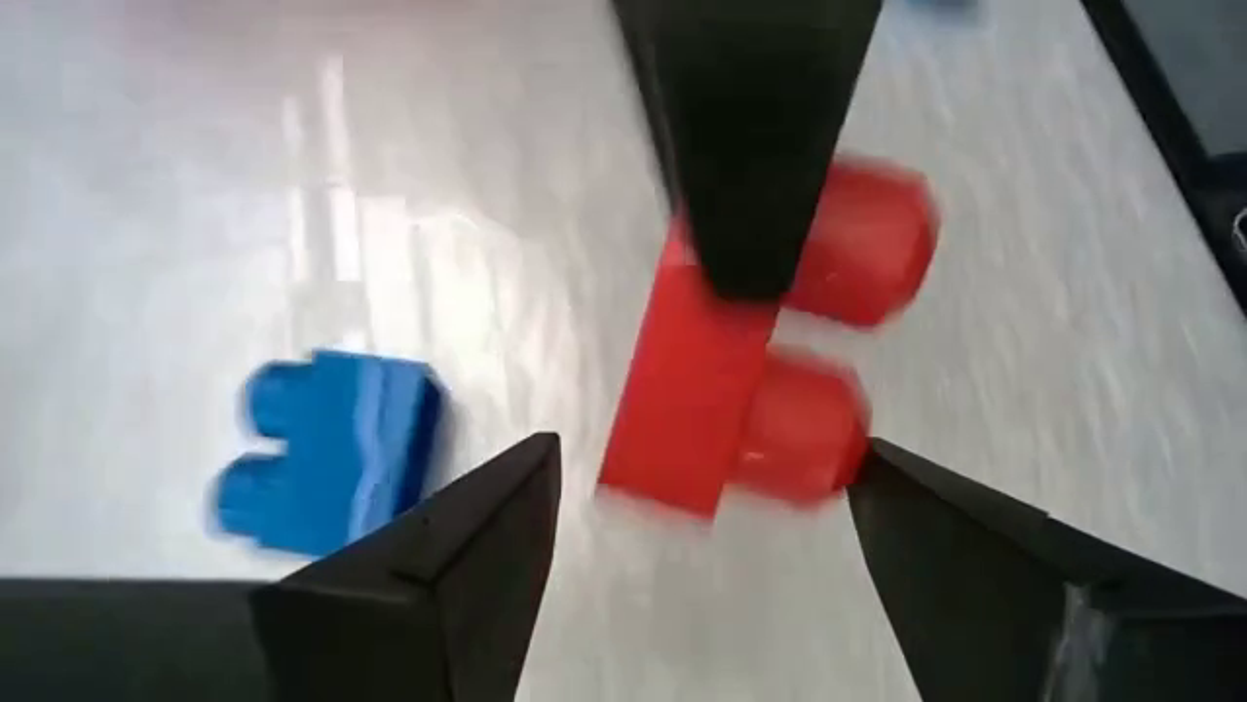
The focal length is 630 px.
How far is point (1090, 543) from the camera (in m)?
0.066
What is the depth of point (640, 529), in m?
0.218
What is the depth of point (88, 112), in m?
0.252
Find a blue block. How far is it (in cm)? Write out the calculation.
Position in the image: (347, 406)
Opposite edges: (305, 552), (351, 354)
Apparent size = sqrt((351 - 305)**2 + (552 - 354)**2) = 203 px
True size ~ 5.9 cm
Distance from the camera = focal length * true size / apparent size = 630 * 5.9 / 203 = 18.3 cm
